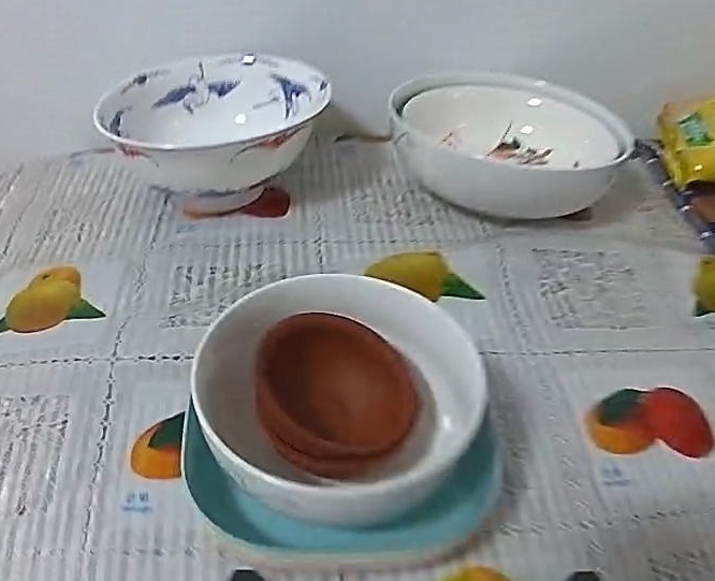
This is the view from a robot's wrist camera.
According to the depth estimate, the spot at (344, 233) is 48 cm from the camera.
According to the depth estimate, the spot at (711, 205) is 54 cm from the camera.
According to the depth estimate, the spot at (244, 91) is 55 cm from the camera.
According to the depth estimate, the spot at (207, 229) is 48 cm from the camera.
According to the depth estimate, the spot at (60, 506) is 29 cm from the camera.
